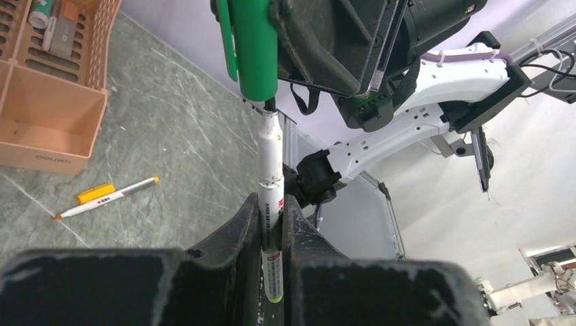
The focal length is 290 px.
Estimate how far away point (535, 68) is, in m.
0.652
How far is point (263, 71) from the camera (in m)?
0.077
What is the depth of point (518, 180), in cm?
133.3
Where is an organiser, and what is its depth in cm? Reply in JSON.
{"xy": [53, 86], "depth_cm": 31.2}
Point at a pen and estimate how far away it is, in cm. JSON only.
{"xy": [151, 181], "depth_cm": 41.7}
